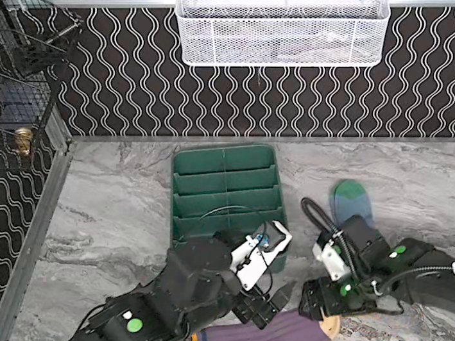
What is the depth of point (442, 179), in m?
1.15
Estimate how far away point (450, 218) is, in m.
1.09
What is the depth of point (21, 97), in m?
0.92
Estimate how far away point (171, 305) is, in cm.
52.9
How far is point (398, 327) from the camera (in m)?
0.92
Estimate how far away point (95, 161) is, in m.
1.18
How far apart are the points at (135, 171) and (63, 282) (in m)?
0.31
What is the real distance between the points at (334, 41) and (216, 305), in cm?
61.9
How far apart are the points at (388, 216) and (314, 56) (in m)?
0.40
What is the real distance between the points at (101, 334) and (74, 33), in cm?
65.1
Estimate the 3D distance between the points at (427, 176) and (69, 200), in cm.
85.2
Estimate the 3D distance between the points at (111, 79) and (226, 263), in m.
0.77
